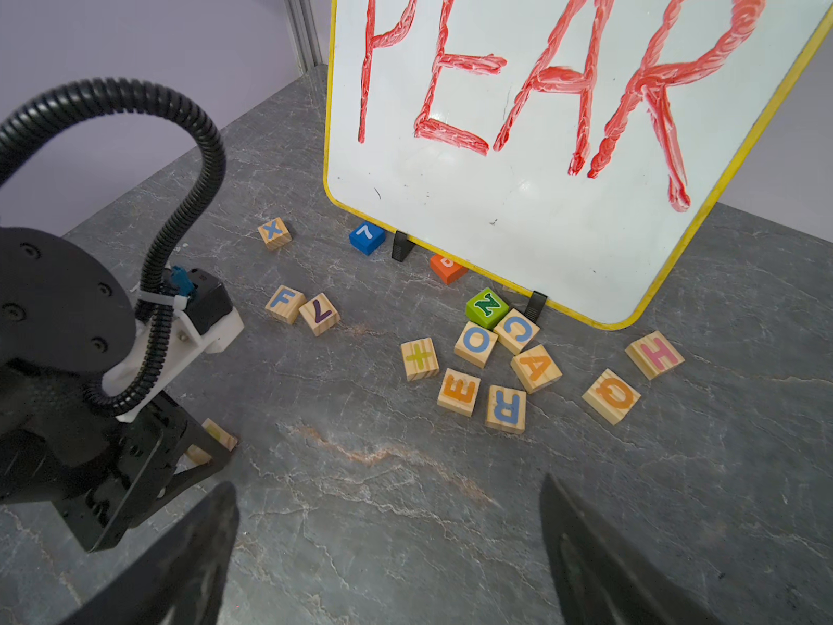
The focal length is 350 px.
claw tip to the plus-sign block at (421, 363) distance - 223 mm
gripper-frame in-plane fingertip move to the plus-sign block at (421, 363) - Right: 29 mm; down: 97 mm
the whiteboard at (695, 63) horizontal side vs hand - Right
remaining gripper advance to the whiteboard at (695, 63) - 199 mm
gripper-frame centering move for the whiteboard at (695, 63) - Right: 192 mm; up: 117 mm
